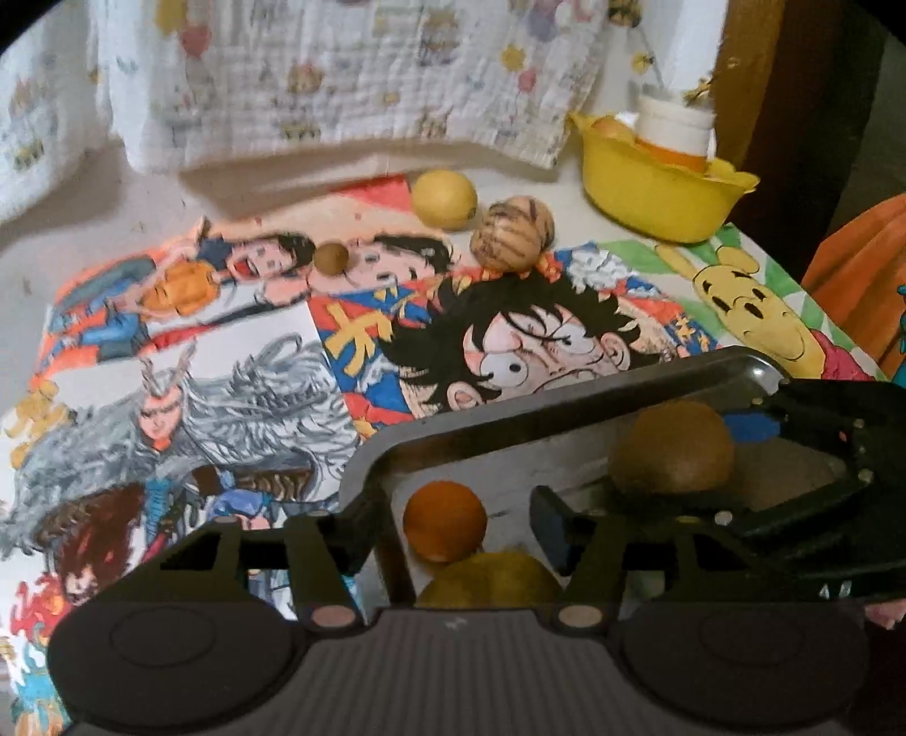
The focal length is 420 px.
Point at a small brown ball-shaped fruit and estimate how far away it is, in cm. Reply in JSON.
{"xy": [330, 256], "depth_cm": 28.5}
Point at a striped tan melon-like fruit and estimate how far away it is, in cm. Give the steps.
Pixel: (512, 239)
Endpoints: (480, 223), (537, 260)
Apparent span = √((537 - 480)² + (260 - 223)²) = 68 px
True span ≈ 5.0 cm
Depth = focal length · true span / apparent span = 420 · 5.0 / 68 = 30.9 cm
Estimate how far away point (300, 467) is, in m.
0.19
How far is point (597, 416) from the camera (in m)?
0.22
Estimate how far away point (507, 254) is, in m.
0.29
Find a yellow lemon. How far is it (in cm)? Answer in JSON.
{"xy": [444, 200], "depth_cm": 32.6}
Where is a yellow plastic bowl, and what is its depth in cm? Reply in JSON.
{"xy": [657, 197], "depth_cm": 33.8}
